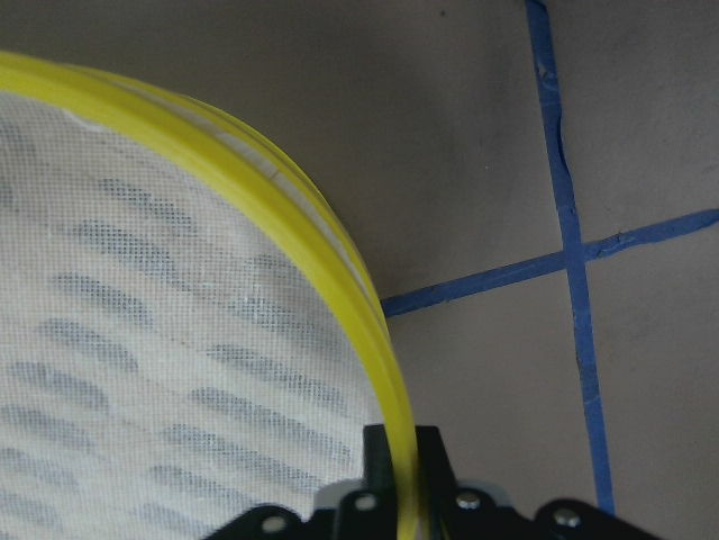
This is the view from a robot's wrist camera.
Prompt: Of the spot at x=510, y=226 and the steamer @ x=337, y=264, which lies nearer to the camera? Reply in plain English.
Response: the steamer @ x=337, y=264

